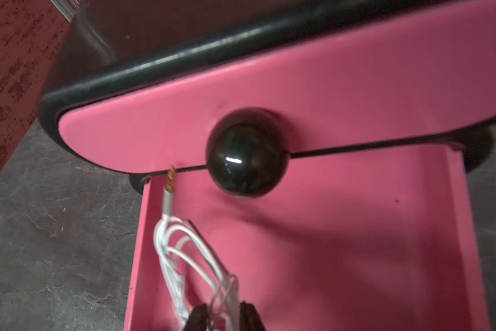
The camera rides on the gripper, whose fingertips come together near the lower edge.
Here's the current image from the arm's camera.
[INFO] Euclidean distance to the round black knob from fingertips: 7 cm
